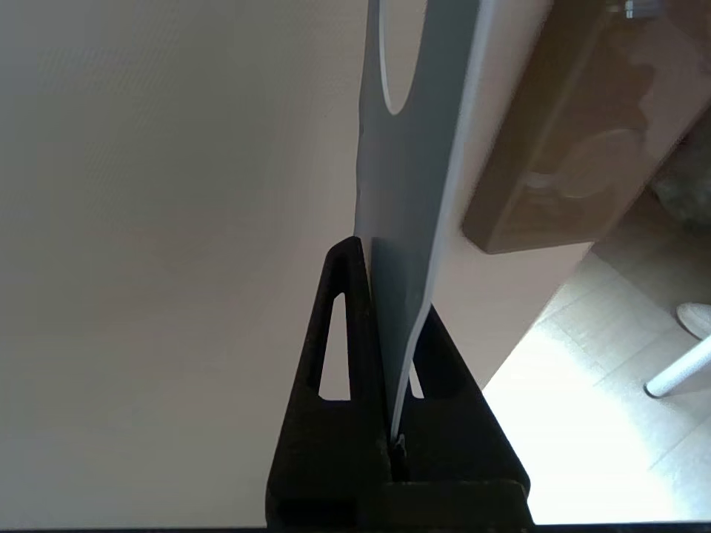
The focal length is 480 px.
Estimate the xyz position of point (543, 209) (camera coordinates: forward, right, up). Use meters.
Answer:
(0.223, 0.084, 0.026)

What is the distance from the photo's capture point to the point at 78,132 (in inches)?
5.53

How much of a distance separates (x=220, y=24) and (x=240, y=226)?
81mm

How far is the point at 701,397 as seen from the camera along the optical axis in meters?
1.258

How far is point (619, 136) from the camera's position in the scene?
19.9cm

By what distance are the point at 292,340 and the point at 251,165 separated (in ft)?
0.436

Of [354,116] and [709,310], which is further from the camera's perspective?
[709,310]

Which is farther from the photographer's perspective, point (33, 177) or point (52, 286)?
point (52, 286)

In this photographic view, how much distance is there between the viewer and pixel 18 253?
167 millimetres

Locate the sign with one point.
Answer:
(402, 185)

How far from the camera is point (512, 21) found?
0.540 ft

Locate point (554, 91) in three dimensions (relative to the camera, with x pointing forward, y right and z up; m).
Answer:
(0.177, 0.070, 0.062)

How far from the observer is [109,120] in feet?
0.463

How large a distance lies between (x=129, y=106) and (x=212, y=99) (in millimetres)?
25

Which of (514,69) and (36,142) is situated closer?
(36,142)

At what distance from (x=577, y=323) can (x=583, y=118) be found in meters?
1.294

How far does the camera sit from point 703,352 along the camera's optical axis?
1084mm

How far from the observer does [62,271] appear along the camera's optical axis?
0.180 meters
